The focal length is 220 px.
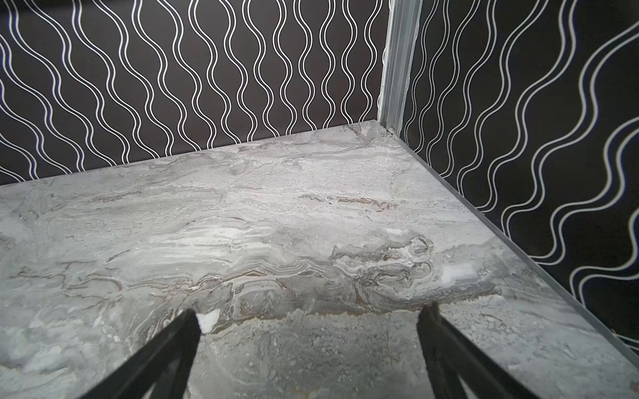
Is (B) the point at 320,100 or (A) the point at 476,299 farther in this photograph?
(B) the point at 320,100

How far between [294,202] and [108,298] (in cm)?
20.8

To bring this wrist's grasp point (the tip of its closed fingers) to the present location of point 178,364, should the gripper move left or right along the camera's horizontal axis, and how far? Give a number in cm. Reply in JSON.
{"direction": "left", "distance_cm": 4.6}

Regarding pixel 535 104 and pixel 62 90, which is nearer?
pixel 535 104

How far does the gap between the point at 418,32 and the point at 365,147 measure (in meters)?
0.203

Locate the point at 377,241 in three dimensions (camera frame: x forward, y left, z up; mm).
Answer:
(239, -74, -48)

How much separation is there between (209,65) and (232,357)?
407 millimetres

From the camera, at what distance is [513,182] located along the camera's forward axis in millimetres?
261

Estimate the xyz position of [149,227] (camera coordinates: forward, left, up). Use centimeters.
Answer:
(28.1, 19.9, -4.0)

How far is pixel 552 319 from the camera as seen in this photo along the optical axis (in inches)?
6.78

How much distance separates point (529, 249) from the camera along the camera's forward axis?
0.260 metres

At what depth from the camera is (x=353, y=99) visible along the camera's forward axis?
46.5cm

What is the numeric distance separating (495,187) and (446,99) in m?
0.141

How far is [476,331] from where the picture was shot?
171 millimetres

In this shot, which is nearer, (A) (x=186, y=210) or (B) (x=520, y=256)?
(B) (x=520, y=256)

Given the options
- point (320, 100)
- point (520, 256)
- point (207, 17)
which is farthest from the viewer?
point (320, 100)

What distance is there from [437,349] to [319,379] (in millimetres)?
110

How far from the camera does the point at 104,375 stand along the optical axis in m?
0.169

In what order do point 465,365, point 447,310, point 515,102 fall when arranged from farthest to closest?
point 515,102
point 447,310
point 465,365

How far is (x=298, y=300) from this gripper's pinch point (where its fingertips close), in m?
0.112

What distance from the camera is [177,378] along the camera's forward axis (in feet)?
0.266

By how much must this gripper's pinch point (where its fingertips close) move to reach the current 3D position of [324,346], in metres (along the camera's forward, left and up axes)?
(0.077, -0.014, -0.059)

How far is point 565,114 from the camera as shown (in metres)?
0.201

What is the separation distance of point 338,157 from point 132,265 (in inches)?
11.81

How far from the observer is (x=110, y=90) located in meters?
0.379

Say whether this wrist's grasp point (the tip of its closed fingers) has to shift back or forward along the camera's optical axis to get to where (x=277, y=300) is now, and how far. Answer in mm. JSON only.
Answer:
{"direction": "forward", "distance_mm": 107}

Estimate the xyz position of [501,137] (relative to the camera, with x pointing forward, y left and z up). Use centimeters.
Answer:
(26.5, -22.9, 6.3)
